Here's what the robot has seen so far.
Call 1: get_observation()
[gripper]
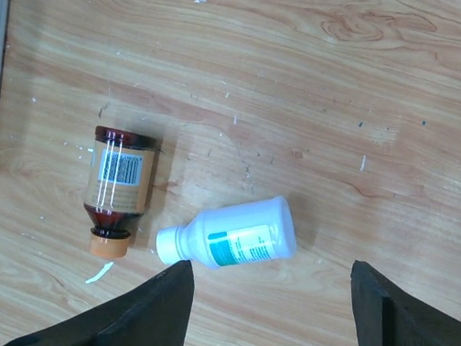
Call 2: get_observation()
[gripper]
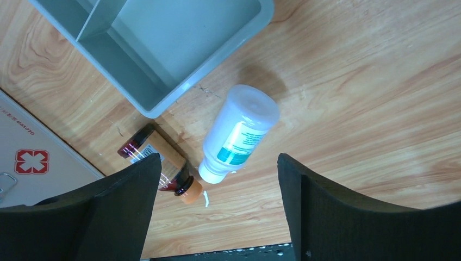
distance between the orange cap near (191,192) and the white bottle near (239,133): 119 mm
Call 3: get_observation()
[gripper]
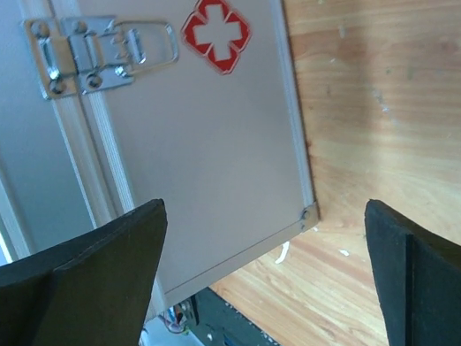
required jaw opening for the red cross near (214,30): 32 mm
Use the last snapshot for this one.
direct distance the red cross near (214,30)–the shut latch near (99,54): 60 mm
